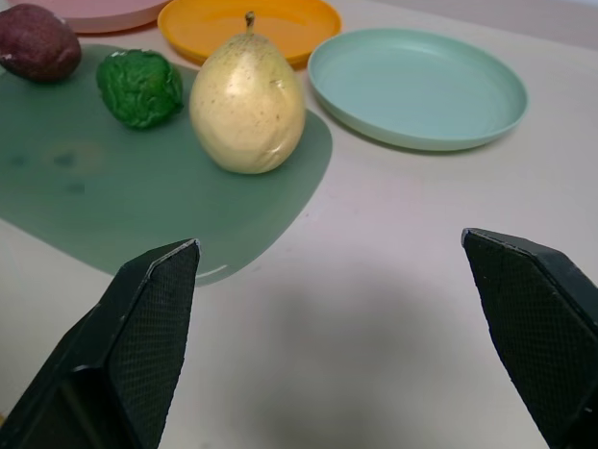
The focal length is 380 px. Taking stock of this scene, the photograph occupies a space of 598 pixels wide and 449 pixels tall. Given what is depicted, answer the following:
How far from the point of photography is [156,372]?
0.229 ft

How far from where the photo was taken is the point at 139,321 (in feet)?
0.213

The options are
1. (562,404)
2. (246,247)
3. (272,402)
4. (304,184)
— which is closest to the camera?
(562,404)

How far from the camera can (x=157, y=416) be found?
69 millimetres

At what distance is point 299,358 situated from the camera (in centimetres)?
17.9

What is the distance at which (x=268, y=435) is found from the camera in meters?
0.157

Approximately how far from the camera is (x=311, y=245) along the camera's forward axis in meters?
0.225

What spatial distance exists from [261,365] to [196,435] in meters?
0.039

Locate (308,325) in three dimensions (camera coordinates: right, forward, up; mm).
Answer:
(5, 191, -51)

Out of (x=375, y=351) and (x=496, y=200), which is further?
(x=496, y=200)

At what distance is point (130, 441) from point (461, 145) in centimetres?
28.4

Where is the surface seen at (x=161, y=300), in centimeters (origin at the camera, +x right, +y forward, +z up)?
(-2.7, 7.4, -1.5)

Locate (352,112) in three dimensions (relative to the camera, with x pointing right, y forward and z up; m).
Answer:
(0.044, 0.314, 0.092)

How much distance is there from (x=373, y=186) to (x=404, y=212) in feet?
0.097

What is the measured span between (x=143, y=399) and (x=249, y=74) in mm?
185

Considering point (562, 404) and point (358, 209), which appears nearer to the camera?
point (562, 404)

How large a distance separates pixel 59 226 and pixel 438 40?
0.388 metres

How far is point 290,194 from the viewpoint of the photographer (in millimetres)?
250

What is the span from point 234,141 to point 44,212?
126 millimetres

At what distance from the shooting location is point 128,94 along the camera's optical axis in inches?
10.22

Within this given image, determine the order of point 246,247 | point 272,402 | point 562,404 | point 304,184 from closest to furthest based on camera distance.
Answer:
point 562,404 → point 272,402 → point 246,247 → point 304,184

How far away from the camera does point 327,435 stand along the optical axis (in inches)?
6.22

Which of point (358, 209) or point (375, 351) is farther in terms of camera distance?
point (358, 209)
